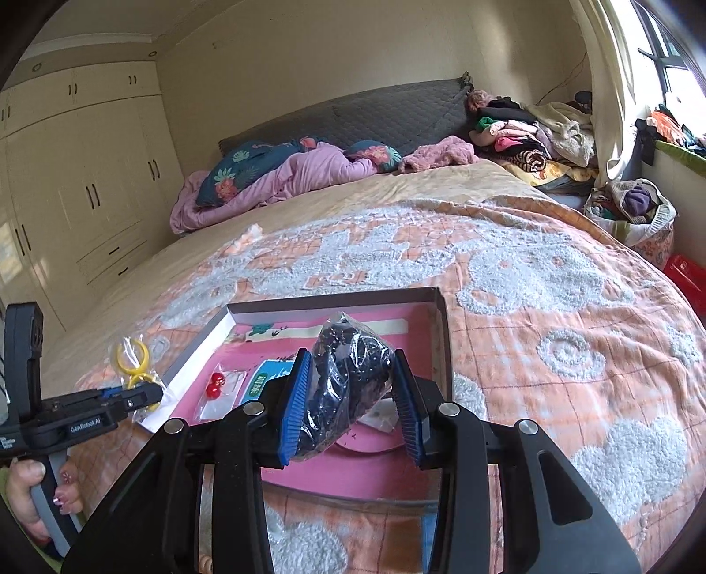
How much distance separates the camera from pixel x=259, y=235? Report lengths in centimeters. 82.0 cm
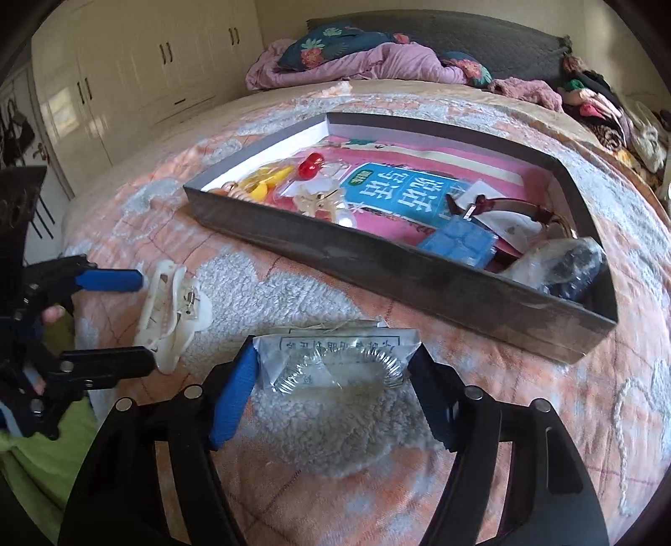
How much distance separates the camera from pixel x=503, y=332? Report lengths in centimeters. 10.3 cm
